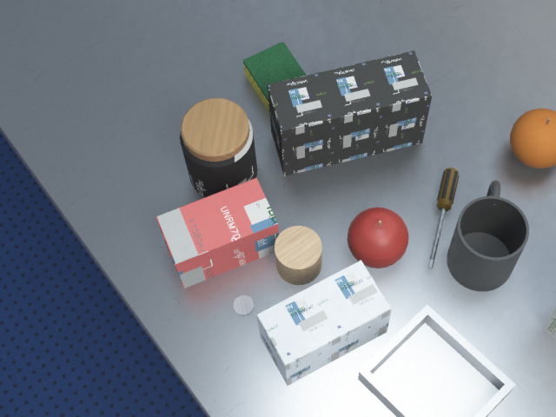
does the camera sit more than 210 cm from the box at (324, 322)
Yes or no? Answer: No
Let me know the depth of the coin at (243, 305). In cm, please. Just the number. Answer: 101.8
Work out how far the jar at (217, 146) is from the camera's viewpoint. In cm, please. Just the number. Answer: 98.5
